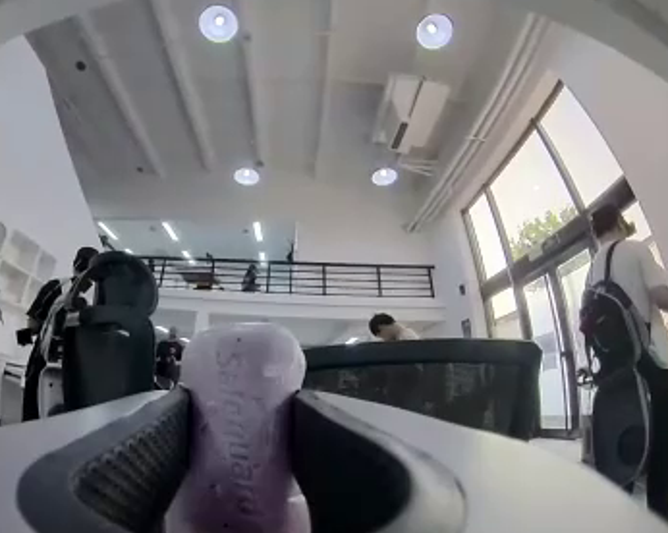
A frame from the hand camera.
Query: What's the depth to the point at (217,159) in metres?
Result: 5.99 m.
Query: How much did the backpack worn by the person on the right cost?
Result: The photo can't show what the backpack cost, so I can't tell.
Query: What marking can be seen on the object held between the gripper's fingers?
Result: It has the raised word "Safeguard" on its surface.
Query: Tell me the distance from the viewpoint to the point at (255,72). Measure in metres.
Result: 4.28 m.
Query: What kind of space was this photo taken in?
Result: A large indoor room with a high ceiling
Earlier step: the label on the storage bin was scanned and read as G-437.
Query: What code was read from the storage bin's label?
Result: G-437
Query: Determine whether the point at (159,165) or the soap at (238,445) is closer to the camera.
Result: The soap at (238,445).
